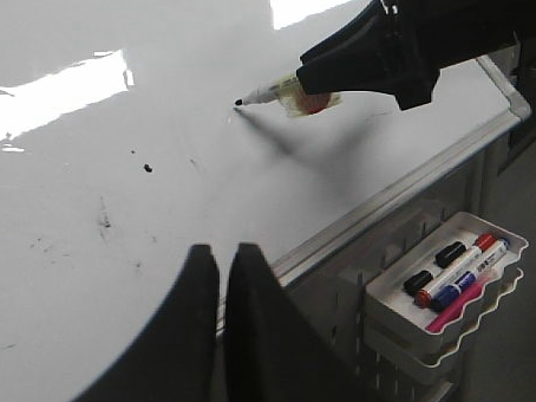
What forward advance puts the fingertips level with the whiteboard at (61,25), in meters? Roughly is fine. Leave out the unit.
0.34
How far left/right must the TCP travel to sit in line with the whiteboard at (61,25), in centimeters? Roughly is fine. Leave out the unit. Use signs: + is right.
-12
